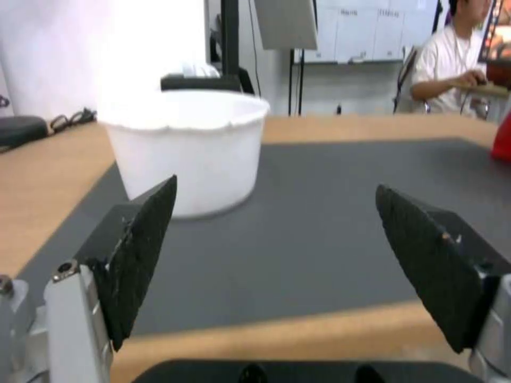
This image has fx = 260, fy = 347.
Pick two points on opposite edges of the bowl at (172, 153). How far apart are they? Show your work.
Actual size: about 18.4 cm
Edge pixels: (115, 153), (260, 153)
Size in the image = 260 - 115 = 145 px
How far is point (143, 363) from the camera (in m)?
0.204
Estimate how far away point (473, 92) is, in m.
1.454
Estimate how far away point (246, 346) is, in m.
0.216
